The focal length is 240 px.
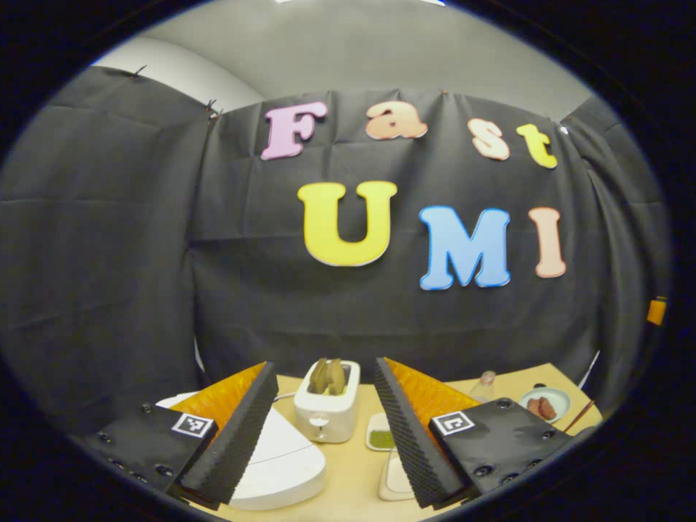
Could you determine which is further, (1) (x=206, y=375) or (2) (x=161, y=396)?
(1) (x=206, y=375)

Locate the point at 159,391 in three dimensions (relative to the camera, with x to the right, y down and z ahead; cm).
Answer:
(-76.4, 62.4, 56.7)

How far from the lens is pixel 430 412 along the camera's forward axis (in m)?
0.078

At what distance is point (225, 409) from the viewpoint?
0.075 meters

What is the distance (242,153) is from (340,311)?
0.888 m

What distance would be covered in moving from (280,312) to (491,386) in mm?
746

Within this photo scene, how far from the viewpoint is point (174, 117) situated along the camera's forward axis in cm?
64.1

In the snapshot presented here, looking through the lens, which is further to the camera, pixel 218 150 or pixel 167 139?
pixel 218 150

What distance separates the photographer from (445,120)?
0.749 meters

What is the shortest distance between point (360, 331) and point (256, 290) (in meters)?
0.436

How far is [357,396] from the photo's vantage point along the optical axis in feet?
1.628

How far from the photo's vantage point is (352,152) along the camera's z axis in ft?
2.677

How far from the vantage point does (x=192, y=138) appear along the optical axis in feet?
2.553

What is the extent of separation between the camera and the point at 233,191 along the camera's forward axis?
2.830 ft

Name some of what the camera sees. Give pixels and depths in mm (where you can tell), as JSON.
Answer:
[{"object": "white toaster", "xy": [327, 409], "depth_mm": 392}, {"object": "white rice cooker", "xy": [281, 464]}]

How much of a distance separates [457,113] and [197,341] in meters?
1.692

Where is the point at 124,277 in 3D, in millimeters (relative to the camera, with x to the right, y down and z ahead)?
(-796, 63, 535)

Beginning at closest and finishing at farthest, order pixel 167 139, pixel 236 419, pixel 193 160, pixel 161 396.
pixel 236 419 < pixel 161 396 < pixel 167 139 < pixel 193 160
